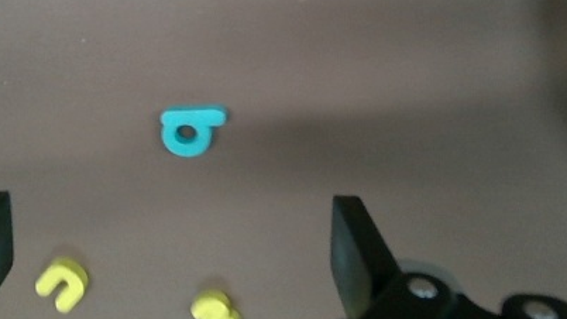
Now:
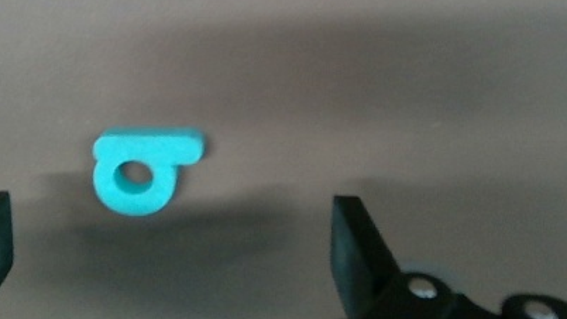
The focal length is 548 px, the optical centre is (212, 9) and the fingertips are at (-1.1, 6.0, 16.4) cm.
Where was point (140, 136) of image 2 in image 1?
[188, 110]
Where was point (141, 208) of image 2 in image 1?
[190, 152]
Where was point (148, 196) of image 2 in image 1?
[194, 145]
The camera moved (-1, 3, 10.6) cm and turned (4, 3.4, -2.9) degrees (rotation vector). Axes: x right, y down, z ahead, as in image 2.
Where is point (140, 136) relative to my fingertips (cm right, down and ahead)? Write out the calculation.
Same point in image 1: (188, 110)
Lens distortion: small, but the parallax is too slight for a reliable depth
Estimated depth ≈ 16.2 cm
Right of the camera = (x - centre x) × depth / focal length = (140 - 212) × 16.2 / 548 = -2.1 cm
Down from the camera = (y - centre y) × depth / focal length = (136 - 9) × 16.2 / 548 = 3.8 cm
From the fingertips = (right, down, depth) - fingertips = (-2.1, 3.8, 16.2) - (-1.1, 6.0, 16.4) = (-1.0, -2.2, -0.2) cm
Would the fingertips close on that exact spot? no
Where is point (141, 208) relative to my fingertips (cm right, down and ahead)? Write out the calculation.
Same point in image 1: (190, 152)
Lens distortion: small, but the parallax is too slight for a reliable depth
Estimated depth ≈ 16.2 cm
Right of the camera = (x - centre x) × depth / focal length = (141 - 212) × 16.2 / 548 = -2.1 cm
Down from the camera = (y - centre y) × depth / focal length = (208 - 9) × 16.2 / 548 = 5.9 cm
From the fingertips = (right, down, depth) - fingertips = (-2.1, 5.9, 16.2) - (-1.1, 6.0, 16.4) = (-1.0, -0.1, -0.2) cm
Would the fingertips close on that exact spot? yes
